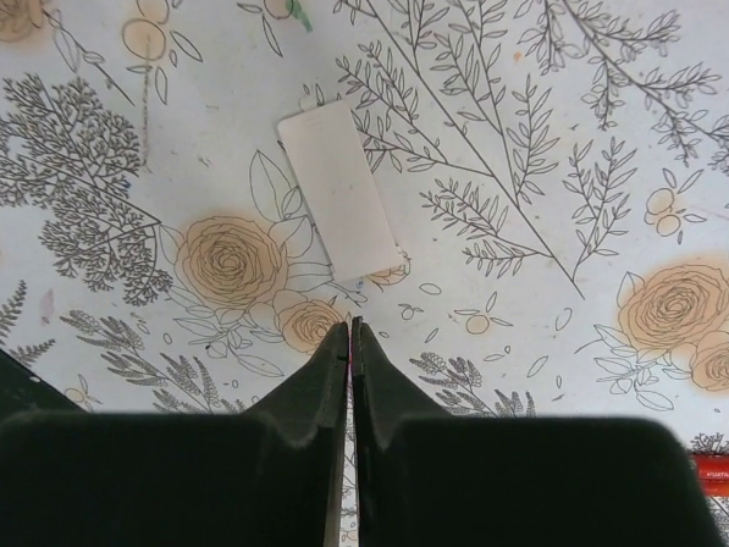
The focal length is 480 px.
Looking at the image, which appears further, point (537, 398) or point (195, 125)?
point (537, 398)

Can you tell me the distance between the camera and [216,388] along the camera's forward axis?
0.208 metres

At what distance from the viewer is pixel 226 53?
0.142 m

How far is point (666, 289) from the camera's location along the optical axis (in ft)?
0.601

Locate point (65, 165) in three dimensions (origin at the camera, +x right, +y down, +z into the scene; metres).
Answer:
(-0.101, -0.037, 0.159)

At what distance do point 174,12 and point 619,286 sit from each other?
17.8cm

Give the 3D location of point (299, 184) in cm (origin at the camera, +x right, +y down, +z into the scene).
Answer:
(-2.2, -3.0, 16.2)

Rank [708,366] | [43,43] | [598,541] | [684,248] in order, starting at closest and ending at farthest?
[598,541] < [43,43] < [684,248] < [708,366]

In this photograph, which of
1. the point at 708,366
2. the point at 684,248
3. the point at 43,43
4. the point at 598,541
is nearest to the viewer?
the point at 598,541

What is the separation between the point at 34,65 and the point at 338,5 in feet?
0.311

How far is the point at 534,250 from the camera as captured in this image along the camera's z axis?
175mm

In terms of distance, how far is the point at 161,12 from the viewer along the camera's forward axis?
0.136 metres

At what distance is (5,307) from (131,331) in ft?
0.164

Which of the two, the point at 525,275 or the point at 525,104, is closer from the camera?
the point at 525,104

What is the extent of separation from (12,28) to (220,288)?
103 mm

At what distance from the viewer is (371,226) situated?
0.558 feet

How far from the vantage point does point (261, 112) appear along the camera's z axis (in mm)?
151

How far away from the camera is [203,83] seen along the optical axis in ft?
0.480

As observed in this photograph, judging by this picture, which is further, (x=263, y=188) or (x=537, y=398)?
(x=537, y=398)

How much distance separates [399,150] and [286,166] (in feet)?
0.124

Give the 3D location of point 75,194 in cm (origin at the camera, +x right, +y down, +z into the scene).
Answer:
(-10.1, -2.7, 16.4)

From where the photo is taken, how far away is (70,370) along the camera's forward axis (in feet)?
0.664

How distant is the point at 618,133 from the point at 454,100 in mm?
54
